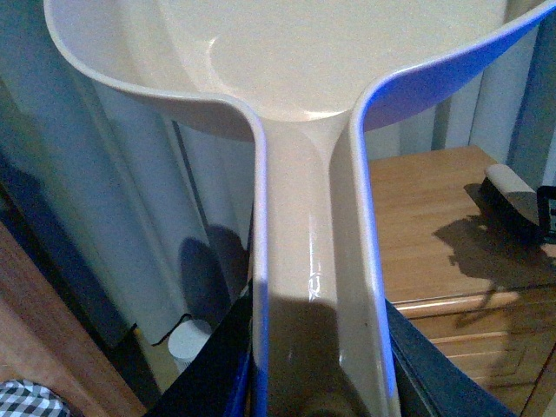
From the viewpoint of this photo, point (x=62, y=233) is 84.4 cm away.
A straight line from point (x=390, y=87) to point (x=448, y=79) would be 2.1 cm long.
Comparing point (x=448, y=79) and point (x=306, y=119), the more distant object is point (x=306, y=119).
